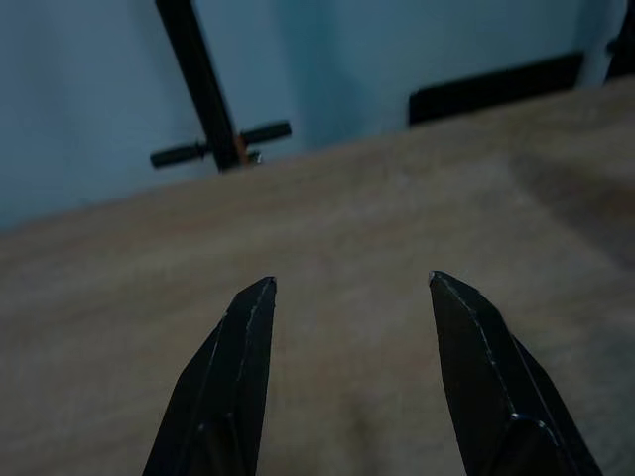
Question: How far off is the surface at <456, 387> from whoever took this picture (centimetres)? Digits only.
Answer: 8.7

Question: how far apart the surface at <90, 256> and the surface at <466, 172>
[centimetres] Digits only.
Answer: 33.2

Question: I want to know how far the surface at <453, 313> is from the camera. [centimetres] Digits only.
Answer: 9.2

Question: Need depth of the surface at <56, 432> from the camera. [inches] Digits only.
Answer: 8.8

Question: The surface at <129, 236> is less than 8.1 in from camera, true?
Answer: nope

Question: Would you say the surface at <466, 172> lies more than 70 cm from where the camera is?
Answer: nope

